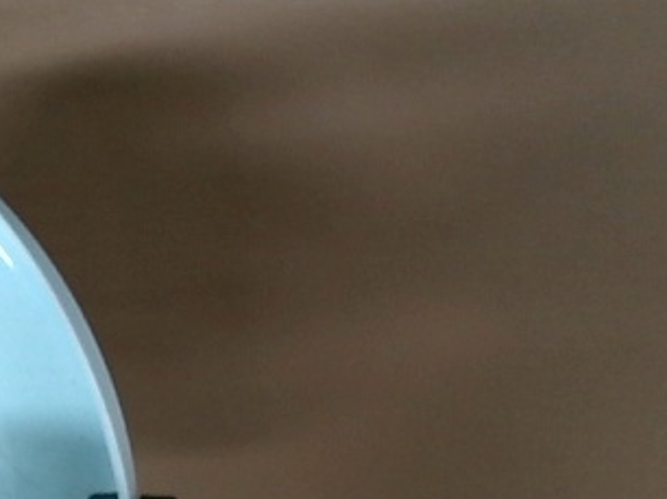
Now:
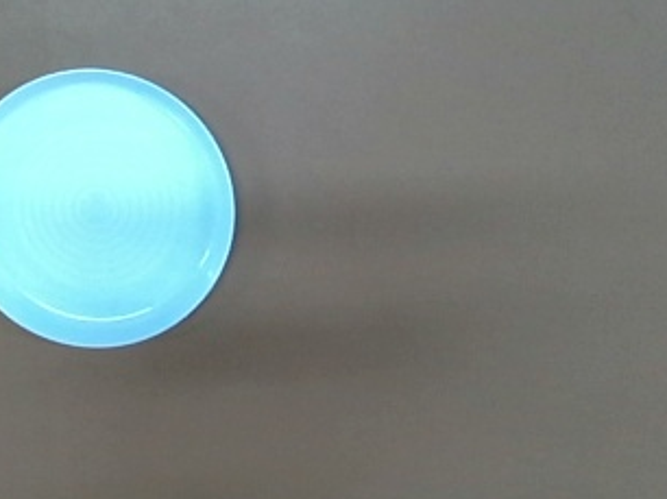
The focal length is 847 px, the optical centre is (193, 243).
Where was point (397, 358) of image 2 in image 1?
out of view
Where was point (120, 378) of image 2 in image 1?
out of view
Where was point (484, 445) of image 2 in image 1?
out of view
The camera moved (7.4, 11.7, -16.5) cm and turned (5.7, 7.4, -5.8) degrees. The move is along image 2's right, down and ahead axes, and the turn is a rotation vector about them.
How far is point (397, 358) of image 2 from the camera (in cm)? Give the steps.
In image 1: out of view, so can't triangulate
Depth ≈ 57.2 cm
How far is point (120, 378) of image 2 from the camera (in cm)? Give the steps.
In image 1: out of view, so can't triangulate
Depth ≈ 58.4 cm
